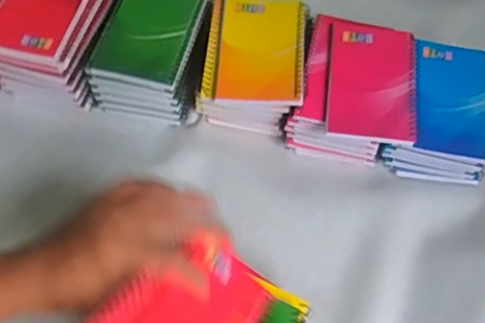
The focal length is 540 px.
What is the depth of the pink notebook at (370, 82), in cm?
51.2
